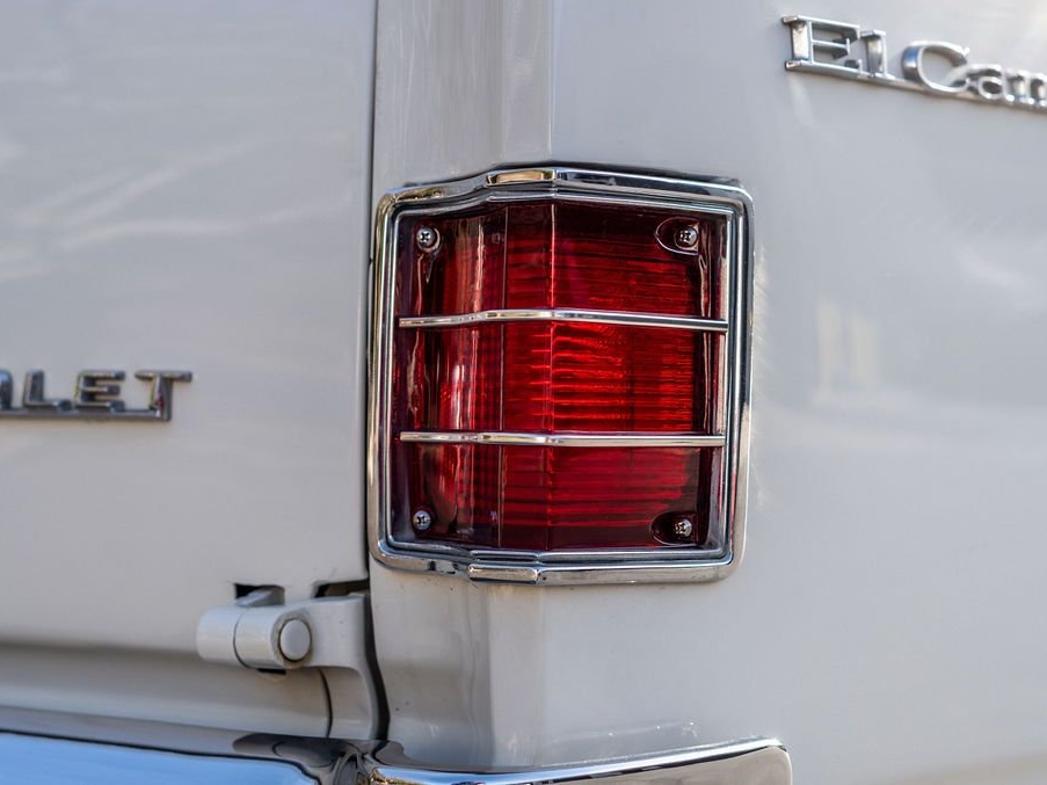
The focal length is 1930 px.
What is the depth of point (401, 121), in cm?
92.7
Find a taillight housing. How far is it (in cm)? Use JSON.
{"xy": [561, 376], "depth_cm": 86.8}
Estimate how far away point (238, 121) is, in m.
0.968
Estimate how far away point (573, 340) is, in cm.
87.0
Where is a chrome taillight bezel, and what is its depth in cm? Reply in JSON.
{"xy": [729, 387], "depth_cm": 88.3}
